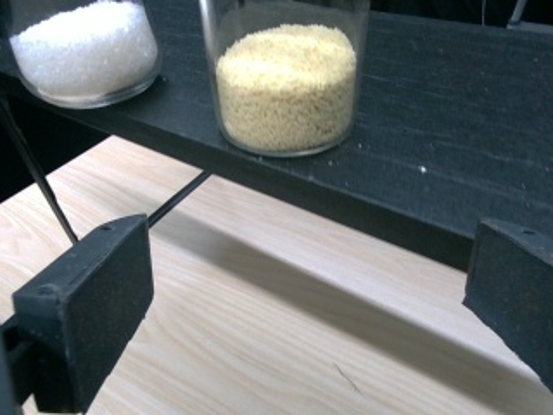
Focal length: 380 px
Operator: More than 210 millimeters between the camera and the spot at (465, 192)? Yes or no?
Robot: no
Operator: Camera-to-spot at (99, 201) range? Report lengths in millimeters. Leave out the unit.
Robot: 462
Operator: Compute the depth of the spot at (209, 391) in camera coordinates. Report lengths in millimeters. Leave out the unit.
Robot: 291
Operator: Distance of the spot at (540, 120) from the lens? Report lengths in millimeters. Leave out the unit.
Robot: 155
Operator: How long would a straight line from the spot at (209, 391) to the spot at (540, 120) be? Report lengths in millimeters. Leave out the unit.
Robot: 277
Operator: What's the camera's distance to the spot at (123, 251)? Report lengths in millimeters. Leave out the unit.
Robot: 80
Operator: what is distance of the spot at (173, 42) to the camera
Report lengths in millimeters. Leave out the unit.
Robot: 240
